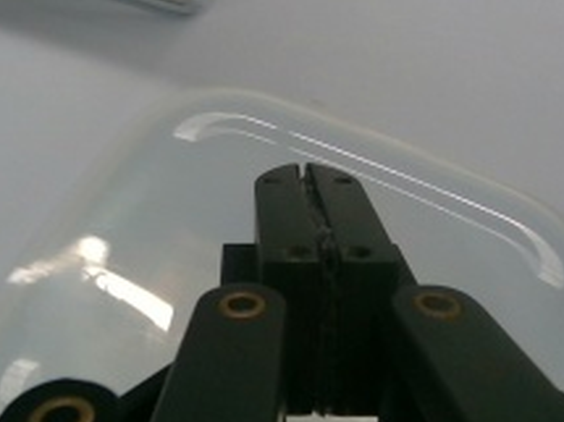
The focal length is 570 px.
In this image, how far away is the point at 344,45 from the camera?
258mm

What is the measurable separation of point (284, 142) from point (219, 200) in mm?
37

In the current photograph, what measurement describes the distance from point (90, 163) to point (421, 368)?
0.184 meters

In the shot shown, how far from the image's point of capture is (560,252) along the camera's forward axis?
0.696 feet

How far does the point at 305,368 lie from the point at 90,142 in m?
0.172

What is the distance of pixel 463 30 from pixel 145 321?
0.634ft

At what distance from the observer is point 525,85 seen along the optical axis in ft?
0.825

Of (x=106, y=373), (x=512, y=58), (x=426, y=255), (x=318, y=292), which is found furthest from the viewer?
(x=512, y=58)

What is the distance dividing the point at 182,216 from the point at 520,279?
123mm

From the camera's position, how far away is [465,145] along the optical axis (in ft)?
0.767

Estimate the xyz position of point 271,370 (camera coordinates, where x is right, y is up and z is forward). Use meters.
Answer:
(-0.001, -0.017, 0.061)

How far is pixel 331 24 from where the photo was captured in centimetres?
26.4

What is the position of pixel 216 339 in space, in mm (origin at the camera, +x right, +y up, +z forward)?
(-8, -15, 67)

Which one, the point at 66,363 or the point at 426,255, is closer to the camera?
the point at 66,363

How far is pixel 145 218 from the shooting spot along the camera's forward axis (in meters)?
0.210

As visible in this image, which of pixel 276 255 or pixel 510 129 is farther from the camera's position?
pixel 510 129

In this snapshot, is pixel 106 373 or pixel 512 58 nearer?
pixel 106 373

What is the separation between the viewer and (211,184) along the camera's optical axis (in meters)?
0.219

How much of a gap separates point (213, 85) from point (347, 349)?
18.2 cm

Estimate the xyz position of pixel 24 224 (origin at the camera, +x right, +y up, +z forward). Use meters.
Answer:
(-0.095, -0.005, 0.206)

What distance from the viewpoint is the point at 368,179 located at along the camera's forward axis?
0.733 ft

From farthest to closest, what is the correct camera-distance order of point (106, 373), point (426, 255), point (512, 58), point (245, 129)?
point (512, 58)
point (245, 129)
point (426, 255)
point (106, 373)

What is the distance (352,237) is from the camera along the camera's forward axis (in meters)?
0.086
